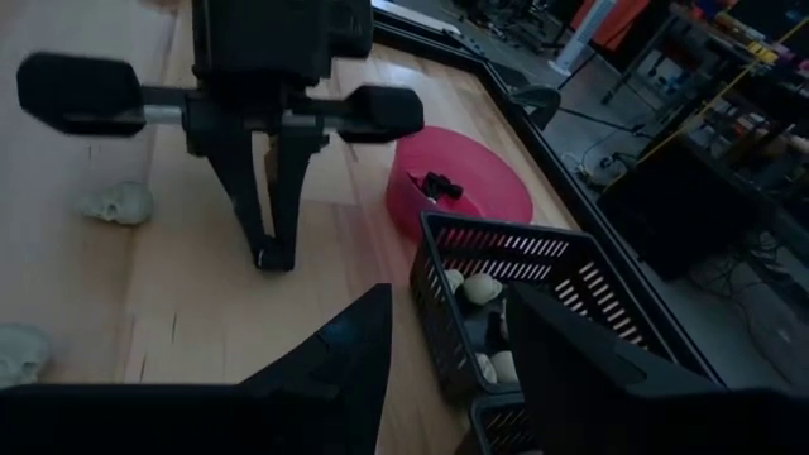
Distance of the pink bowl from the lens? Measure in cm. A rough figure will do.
36 cm
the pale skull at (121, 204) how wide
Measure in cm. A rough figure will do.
2 cm
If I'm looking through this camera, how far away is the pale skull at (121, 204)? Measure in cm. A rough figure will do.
21 cm
